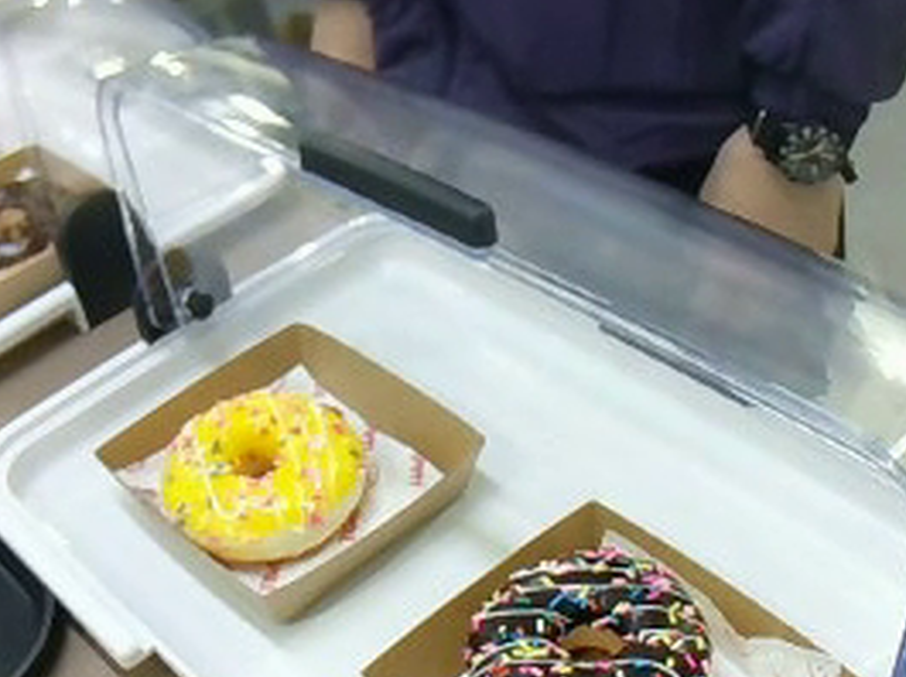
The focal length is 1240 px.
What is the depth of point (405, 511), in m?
0.540
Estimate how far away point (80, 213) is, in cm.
66.4
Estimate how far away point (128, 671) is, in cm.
52.9
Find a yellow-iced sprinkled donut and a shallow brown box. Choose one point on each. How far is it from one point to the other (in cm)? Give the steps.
Yellow-iced sprinkled donut: at (268, 470), depth ≈ 56.7 cm
Shallow brown box: at (405, 412), depth ≈ 58.9 cm
Difference across the image ≈ 6.9 cm
Depth difference = 58.9 − 56.7 = 2.2 cm
Total distance = √(difference across the image² + depth difference²) = √(6.9² + 2.2²) = 7.2 cm
